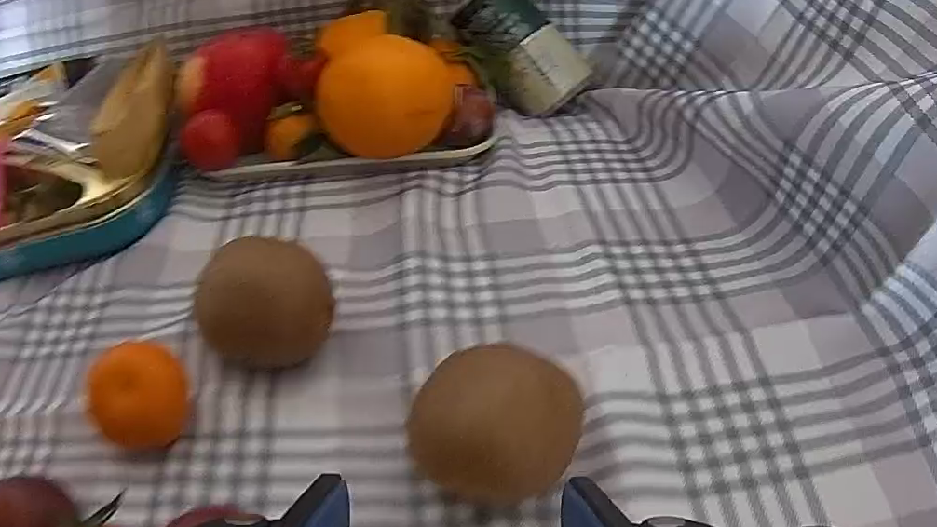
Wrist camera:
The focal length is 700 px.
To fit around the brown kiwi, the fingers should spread 5.5cm.
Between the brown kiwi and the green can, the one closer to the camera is the brown kiwi.
